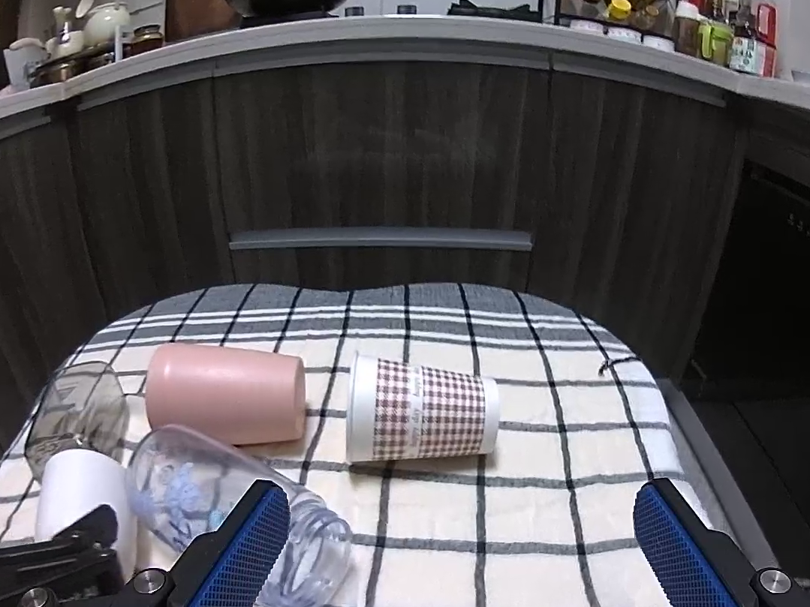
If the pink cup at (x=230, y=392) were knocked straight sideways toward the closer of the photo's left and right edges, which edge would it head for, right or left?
left
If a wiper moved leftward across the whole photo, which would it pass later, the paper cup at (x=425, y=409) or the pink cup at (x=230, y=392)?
the pink cup
